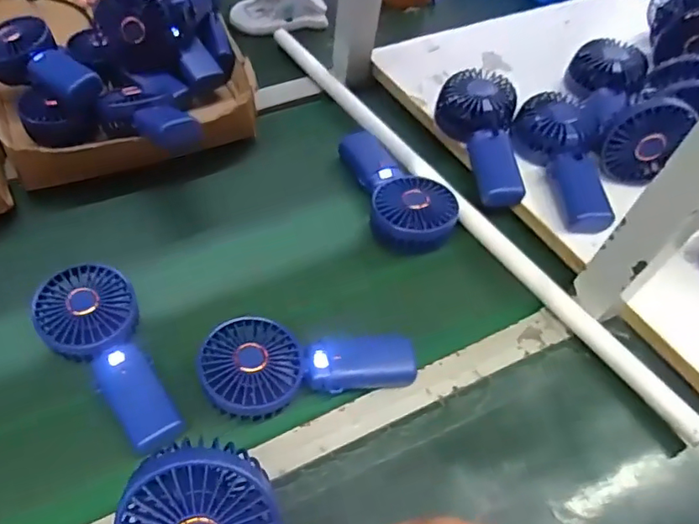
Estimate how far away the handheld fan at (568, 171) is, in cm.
58.1
